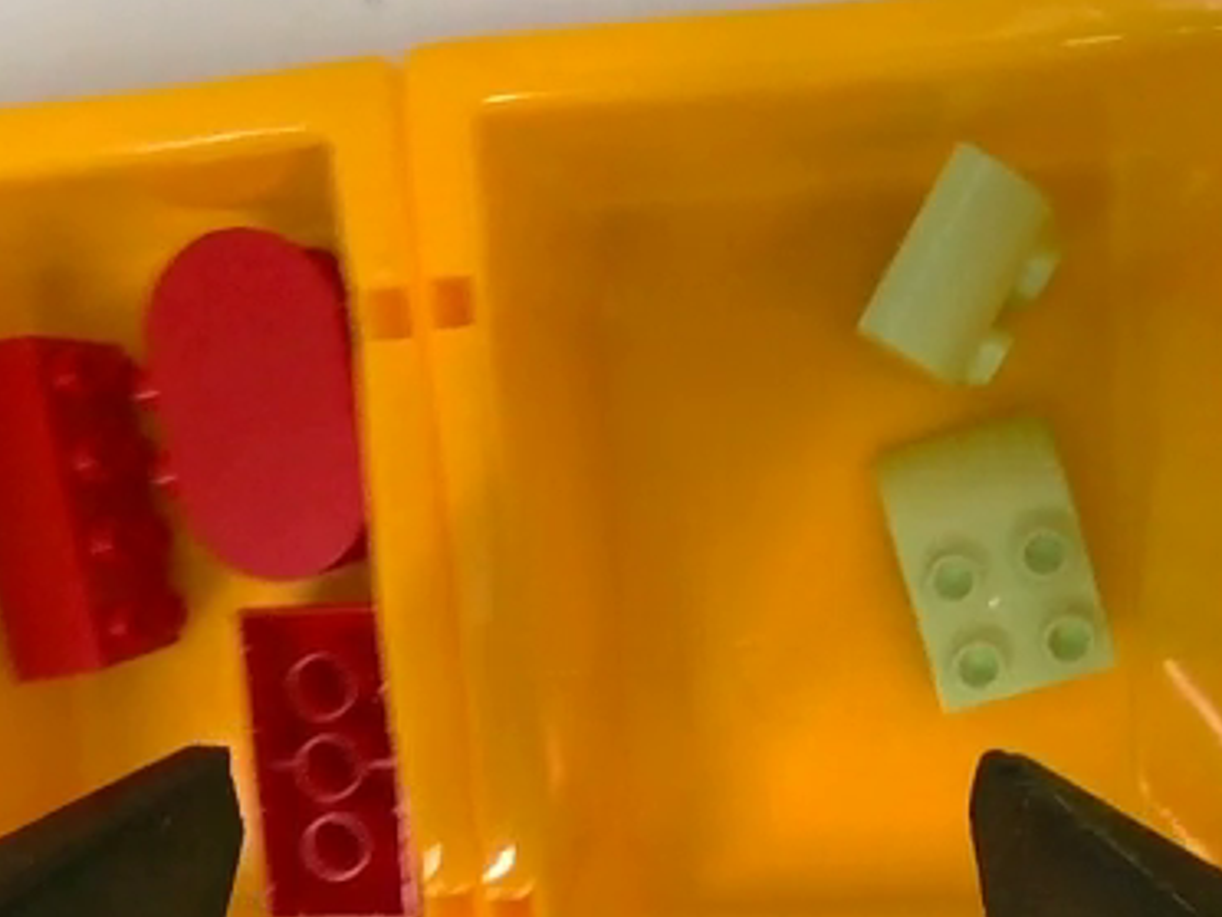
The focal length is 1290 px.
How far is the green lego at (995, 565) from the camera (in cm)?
23.3
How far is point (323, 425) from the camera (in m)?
0.227
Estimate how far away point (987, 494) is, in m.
0.229
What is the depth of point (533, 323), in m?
0.201
